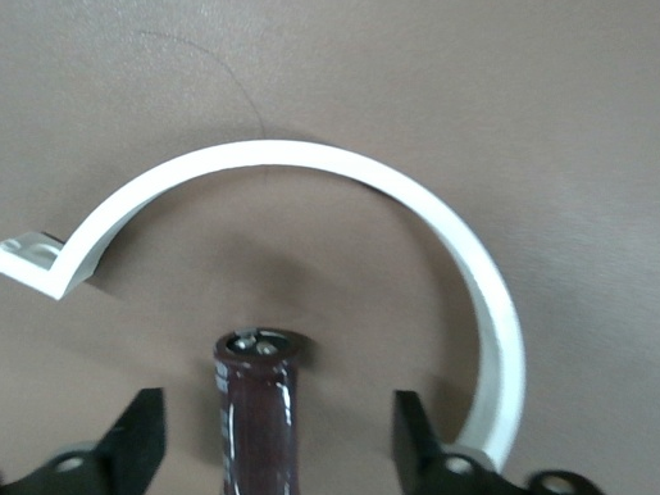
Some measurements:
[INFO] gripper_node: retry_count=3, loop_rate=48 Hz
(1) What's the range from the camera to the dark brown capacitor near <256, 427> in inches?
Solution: 6.6 inches
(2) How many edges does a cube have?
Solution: 12 edges.
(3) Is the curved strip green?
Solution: No, it's white.
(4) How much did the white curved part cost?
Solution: The photo can't show what the white curved part cost.
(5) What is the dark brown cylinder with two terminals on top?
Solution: A capacitor.
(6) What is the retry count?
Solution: 3
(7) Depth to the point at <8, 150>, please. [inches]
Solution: 6.6 inches
